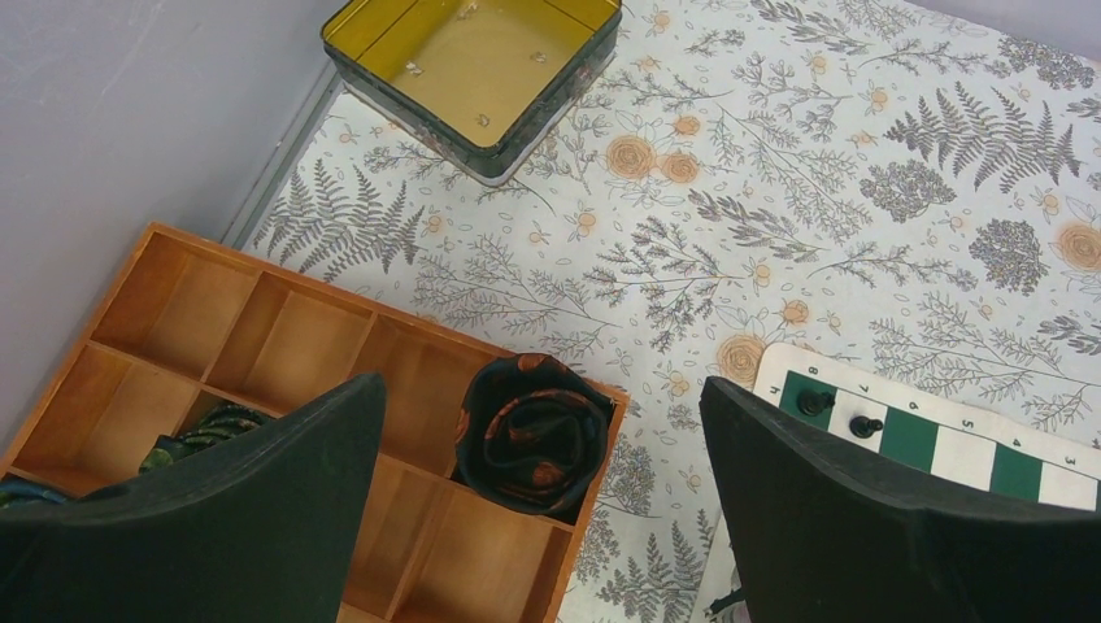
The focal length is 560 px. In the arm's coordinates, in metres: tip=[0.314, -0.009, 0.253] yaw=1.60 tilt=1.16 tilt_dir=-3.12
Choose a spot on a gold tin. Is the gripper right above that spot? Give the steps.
Gold tin: pixel (471, 70)
Where the gripper would land: (545, 440)
Gap right in the picture ≈ -0.064 m
Gap up in the picture ≈ 0.305 m
Picture right, in the arm's axes = (cos(yaw), sin(yaw)) = (cos(1.60), sin(1.60)) = (-0.029, 1.000)
Picture up, in the arm's axes = (-sin(yaw), cos(yaw)) = (-1.000, -0.029)
Move = gap right * picture right + gap up * picture up = -0.064 * (-0.029, 1.000) + 0.305 * (-1.000, -0.029) = (-0.303, -0.073) m
Goal = tip + move = (0.314, -0.009) + (-0.303, -0.073) = (0.011, -0.082) m
Distance to move = sqrt((-0.303)^2 + (-0.073)^2) = 0.312 m
Lined up (within 0.02 m)? 0.312 >= 0.02, so no
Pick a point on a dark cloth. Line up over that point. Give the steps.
Dark cloth: pixel (532, 415)
Where the gripper would land: (545, 440)
Gap right in the picture ≈ -0.008 m
Gap up in the picture ≈ 0.014 m
Picture right, in the arm's axes = (cos(yaw), sin(yaw)) = (cos(1.60), sin(1.60)) = (-0.029, 1.000)
Picture up, in the arm's axes = (-sin(yaw), cos(yaw)) = (-1.000, -0.029)
Move = gap right * picture right + gap up * picture up = -0.008 * (-0.029, 1.000) + 0.014 * (-1.000, -0.029) = (-0.014, -0.008) m
Goal = tip + move = (0.314, -0.009) + (-0.014, -0.008) = (0.300, -0.017) m
Distance to move = sqrt((-0.014)^2 + (-0.008)^2) = 0.016 m
Already lined up (within 0.02 m)? 0.016 < 0.02, so yes
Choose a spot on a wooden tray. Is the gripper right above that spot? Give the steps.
Wooden tray: pixel (242, 347)
Where the gripper would land: (545, 440)
Gap right in the picture ≈ -0.206 m
Gap up in the picture ≈ 0.062 m
Picture right, in the arm's axes = (cos(yaw), sin(yaw)) = (cos(1.60), sin(1.60)) = (-0.029, 1.000)
Picture up, in the arm's axes = (-sin(yaw), cos(yaw)) = (-1.000, -0.029)
Move = gap right * picture right + gap up * picture up = -0.206 * (-0.029, 1.000) + 0.062 * (-1.000, -0.029) = (-0.056, -0.208) m
Goal = tip + move = (0.314, -0.009) + (-0.056, -0.208) = (0.258, -0.217) m
Distance to move = sqrt((-0.056)^2 + (-0.208)^2) = 0.215 m
Lined up (within 0.02 m)? 0.215 >= 0.02, so no
